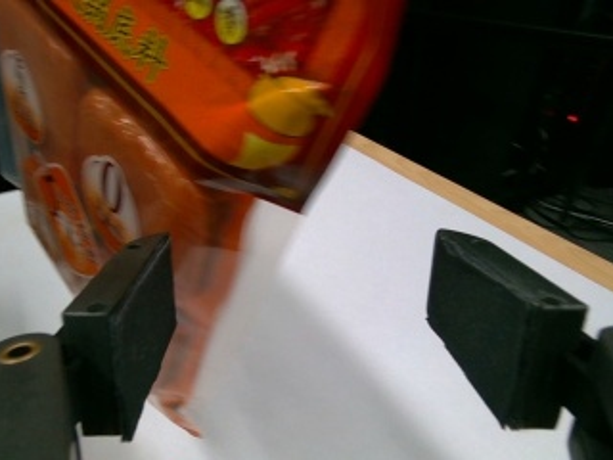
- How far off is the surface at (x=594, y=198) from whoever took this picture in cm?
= 192
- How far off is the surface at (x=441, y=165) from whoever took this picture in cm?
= 172
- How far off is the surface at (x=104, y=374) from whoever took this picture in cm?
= 6
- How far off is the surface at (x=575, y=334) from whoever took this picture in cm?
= 7
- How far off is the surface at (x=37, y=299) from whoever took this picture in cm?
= 33
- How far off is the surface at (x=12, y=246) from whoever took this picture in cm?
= 39
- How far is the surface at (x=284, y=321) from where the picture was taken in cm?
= 33
